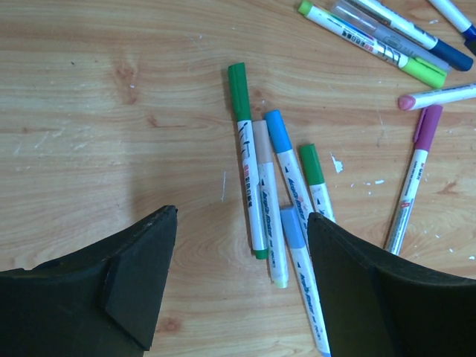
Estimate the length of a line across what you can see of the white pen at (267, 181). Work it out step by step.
True size ≈ 12.2 cm
Endpoints: (259, 120), (281, 288)
Apparent size = sqrt((281 - 259)^2 + (288 - 120)^2) = 169 px
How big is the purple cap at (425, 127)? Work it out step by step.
True size ≈ 4.1 cm
Endpoints: (419, 148), (434, 104)
Apparent size = sqrt((434 - 419)^2 + (148 - 104)^2) = 46 px
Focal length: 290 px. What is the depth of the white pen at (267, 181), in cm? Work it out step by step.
Distance = focal length * true size / apparent size = 290 * 12.2 / 169 = 20.9 cm
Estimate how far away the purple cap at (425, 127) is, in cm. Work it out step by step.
Distance = focal length * true size / apparent size = 290 * 4.1 / 46 = 25.8 cm
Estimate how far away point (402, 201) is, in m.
0.240
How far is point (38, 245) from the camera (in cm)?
18.2
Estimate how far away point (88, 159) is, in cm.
18.8
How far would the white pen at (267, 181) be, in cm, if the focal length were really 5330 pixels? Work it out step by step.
Distance = focal length * true size / apparent size = 5330 * 12.2 / 169 = 384.8 cm
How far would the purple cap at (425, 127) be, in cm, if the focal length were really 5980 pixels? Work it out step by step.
Distance = focal length * true size / apparent size = 5980 * 4.1 / 46 = 533.0 cm
